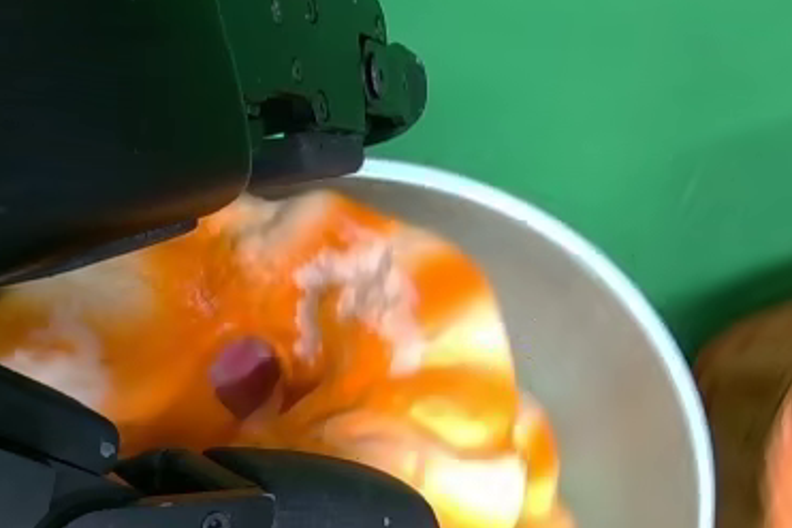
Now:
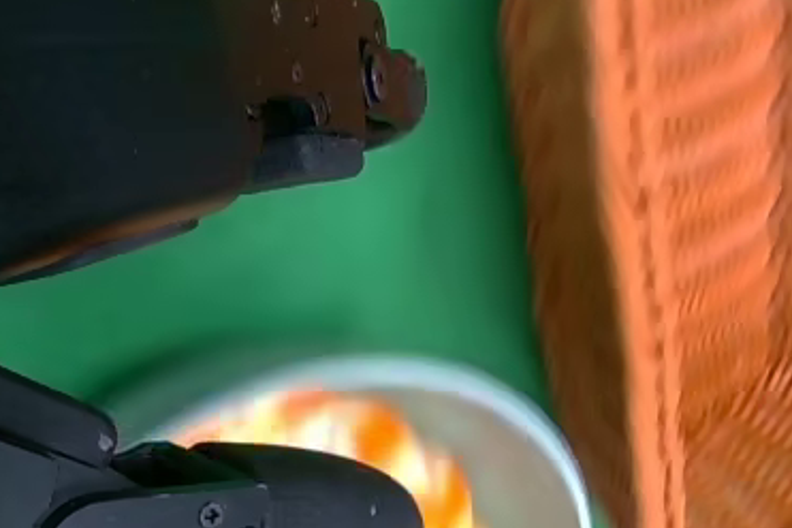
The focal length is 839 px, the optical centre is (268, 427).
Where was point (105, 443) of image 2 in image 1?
on the gripper
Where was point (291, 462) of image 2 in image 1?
on the gripper
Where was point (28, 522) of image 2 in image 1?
on the gripper
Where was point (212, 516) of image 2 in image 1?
moved
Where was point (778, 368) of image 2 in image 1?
out of view
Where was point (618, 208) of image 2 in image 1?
out of view
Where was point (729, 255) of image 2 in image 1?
out of view
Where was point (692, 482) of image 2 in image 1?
out of view
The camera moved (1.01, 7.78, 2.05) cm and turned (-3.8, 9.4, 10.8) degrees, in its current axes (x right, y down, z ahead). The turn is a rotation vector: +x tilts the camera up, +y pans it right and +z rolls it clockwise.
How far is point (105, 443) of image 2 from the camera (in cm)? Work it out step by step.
Same point in image 1: it moves with the camera, so can't triangulate
Depth ≈ 12.1 cm
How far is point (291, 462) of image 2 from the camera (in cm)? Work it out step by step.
Same point in image 1: it moves with the camera, so can't triangulate
Depth ≈ 13.5 cm
